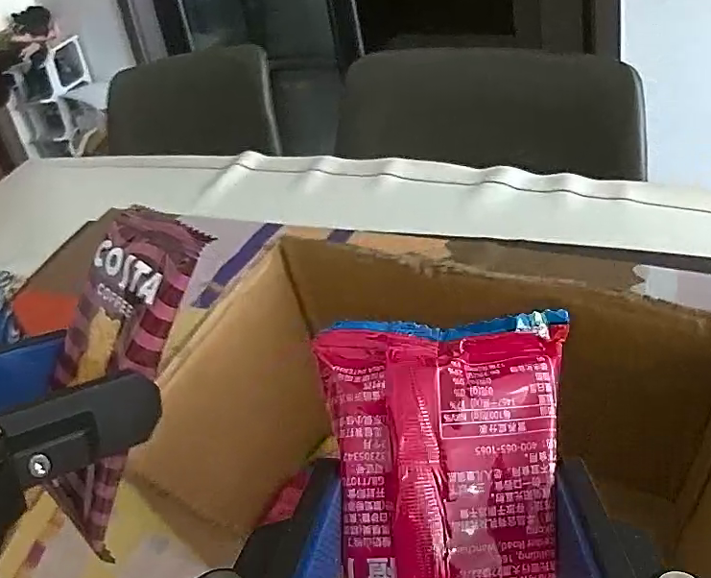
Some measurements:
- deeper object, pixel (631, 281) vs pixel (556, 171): Pixel (556, 171).
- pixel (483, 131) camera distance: 64.6 centimeters.
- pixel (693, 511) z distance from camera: 23.1 centimeters.
